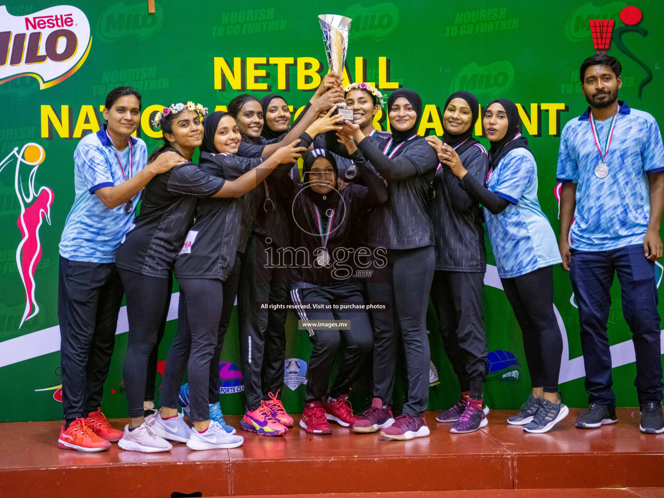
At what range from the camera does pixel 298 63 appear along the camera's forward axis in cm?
393

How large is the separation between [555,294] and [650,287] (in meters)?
0.70

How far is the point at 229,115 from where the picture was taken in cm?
319

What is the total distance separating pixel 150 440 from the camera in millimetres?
3017

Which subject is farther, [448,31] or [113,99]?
[448,31]

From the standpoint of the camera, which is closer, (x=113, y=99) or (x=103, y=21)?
(x=113, y=99)

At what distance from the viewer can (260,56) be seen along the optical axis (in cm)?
390

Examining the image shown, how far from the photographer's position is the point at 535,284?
3382 mm

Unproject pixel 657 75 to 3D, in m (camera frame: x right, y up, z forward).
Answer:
(2.09, 1.12, 4.02)

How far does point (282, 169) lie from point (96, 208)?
0.99 metres

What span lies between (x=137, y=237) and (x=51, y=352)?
1.23m

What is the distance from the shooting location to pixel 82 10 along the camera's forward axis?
3806 millimetres

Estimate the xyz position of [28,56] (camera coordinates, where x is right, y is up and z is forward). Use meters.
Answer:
(-1.86, 1.18, 3.77)

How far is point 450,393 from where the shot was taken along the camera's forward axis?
393cm

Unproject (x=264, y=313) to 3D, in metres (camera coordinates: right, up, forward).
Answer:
(-0.37, -0.36, 3.43)

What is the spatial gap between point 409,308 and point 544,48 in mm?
2014

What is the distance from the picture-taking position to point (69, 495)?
9.25ft

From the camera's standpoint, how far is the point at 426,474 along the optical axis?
295 cm

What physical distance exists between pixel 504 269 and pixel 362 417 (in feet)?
3.74

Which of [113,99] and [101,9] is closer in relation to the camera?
[113,99]

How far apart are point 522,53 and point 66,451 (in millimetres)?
3533
